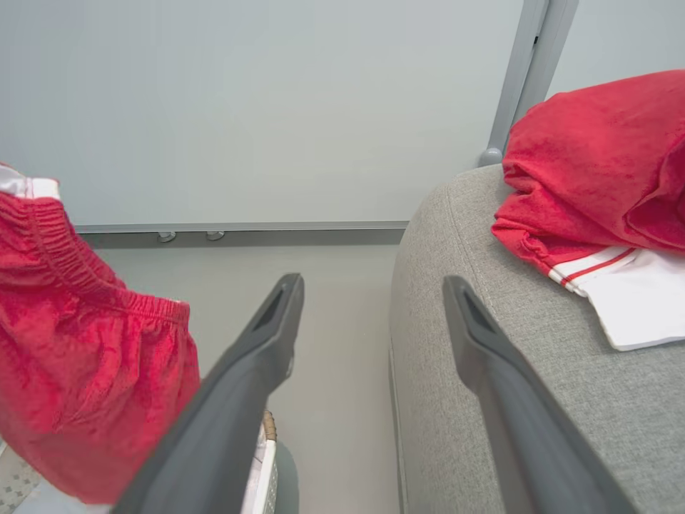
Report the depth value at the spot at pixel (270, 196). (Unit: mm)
690
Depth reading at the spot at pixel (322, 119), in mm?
587
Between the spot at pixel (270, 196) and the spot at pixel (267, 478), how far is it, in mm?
497
